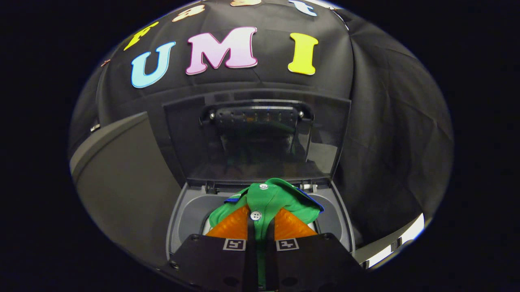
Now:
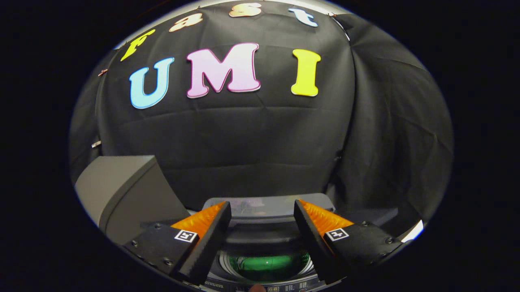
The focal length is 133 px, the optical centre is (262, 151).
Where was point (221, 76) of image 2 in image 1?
[220, 55]
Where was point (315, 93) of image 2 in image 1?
[312, 72]
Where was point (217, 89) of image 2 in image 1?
[215, 66]
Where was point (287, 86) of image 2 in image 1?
[283, 64]
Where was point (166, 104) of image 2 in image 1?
[165, 82]
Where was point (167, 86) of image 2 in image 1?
[167, 66]
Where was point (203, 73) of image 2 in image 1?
[202, 52]
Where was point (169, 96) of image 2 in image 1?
[169, 75]
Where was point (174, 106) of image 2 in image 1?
[173, 83]
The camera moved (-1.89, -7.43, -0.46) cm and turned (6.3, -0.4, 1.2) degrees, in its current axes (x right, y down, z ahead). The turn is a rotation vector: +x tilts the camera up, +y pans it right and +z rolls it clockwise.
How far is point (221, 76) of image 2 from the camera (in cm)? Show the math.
Match in image 1: (220, 55)
Lens distortion: too large to triangulate
Depth: about 50.5 cm
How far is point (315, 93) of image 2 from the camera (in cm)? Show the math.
Match in image 1: (312, 72)
Lens distortion: too large to triangulate
Depth: about 59.5 cm
